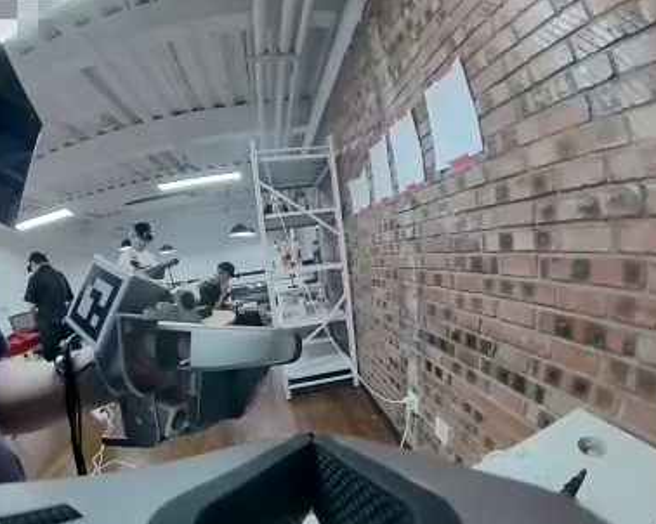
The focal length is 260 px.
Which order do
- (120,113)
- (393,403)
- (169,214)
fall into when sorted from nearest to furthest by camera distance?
(393,403) < (120,113) < (169,214)

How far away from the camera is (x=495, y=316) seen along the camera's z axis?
2.100 ft

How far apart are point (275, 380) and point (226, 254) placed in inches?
109.38

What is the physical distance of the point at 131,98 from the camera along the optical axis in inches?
81.41

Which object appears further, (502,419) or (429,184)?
(429,184)

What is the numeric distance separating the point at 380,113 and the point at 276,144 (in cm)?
230.6

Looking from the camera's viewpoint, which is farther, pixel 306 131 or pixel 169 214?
pixel 169 214

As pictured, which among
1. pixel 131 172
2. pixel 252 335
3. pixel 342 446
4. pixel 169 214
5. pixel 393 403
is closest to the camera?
pixel 342 446

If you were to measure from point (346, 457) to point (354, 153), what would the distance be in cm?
168.1

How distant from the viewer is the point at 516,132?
1.714 ft

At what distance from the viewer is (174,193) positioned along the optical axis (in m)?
3.852

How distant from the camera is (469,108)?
25.56 inches

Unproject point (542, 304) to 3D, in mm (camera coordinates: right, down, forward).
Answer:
(486, 81, 497)

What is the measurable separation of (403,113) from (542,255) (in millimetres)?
771

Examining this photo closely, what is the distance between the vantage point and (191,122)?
264.4 cm

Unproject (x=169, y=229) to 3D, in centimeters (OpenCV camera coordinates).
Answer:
(-269.0, -60.9, 404.9)

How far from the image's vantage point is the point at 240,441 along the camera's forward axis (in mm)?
1345

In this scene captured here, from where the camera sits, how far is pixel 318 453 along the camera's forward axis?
8.7 centimetres

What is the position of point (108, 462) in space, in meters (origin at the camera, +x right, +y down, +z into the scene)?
(-1.426, 1.252, 1.057)

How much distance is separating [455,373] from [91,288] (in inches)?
38.32

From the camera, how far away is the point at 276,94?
220.3cm

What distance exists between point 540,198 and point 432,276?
0.491 m
